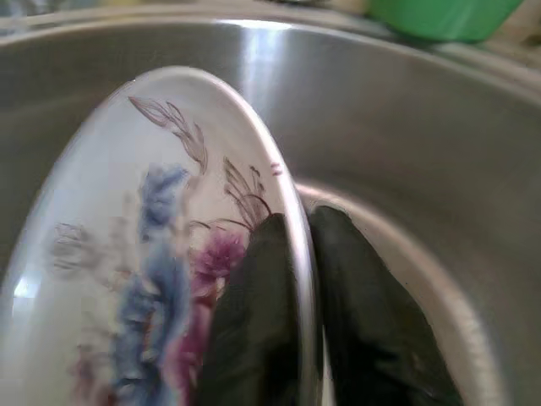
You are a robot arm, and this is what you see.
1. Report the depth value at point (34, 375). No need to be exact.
0.17 metres
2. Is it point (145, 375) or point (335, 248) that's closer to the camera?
point (335, 248)
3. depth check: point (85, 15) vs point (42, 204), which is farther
point (85, 15)
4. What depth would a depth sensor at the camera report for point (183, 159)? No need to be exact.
0.16 metres
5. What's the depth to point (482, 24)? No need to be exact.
0.26 metres
